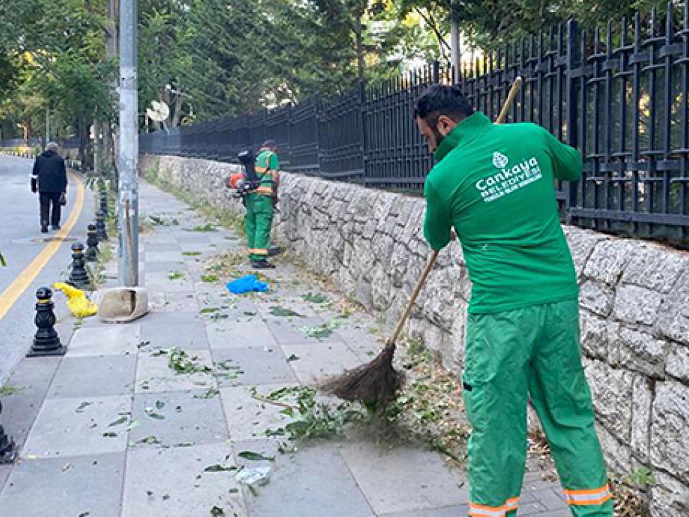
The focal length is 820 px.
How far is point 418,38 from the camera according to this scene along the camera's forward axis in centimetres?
2633

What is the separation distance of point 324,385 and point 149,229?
39.2 feet

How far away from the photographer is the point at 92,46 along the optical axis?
2125 cm

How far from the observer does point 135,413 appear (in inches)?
214

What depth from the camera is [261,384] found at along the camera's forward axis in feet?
20.0

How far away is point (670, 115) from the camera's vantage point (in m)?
4.14

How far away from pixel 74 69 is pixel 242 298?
10.6 metres

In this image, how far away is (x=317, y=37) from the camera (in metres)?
22.6

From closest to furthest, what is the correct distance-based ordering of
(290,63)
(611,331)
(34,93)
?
1. (611,331)
2. (34,93)
3. (290,63)

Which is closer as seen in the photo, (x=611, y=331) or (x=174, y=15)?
(x=611, y=331)

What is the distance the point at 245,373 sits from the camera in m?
6.41

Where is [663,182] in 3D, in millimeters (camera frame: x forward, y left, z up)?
(4235, -1618, 387)

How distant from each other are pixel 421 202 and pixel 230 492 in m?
3.64

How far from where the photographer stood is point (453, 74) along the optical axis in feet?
23.6

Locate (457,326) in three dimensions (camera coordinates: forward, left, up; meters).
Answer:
(5.99, -0.82, -0.49)

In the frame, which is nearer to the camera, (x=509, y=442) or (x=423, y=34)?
(x=509, y=442)

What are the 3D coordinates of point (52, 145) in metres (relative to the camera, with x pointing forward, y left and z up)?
(16.30, 5.92, 2.29)

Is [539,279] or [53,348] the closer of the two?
[539,279]

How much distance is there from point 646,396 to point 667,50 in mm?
1694

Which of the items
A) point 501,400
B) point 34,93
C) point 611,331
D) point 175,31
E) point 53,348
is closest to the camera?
point 501,400

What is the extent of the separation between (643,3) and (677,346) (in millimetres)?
3953

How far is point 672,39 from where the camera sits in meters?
4.10

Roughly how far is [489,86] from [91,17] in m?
17.4
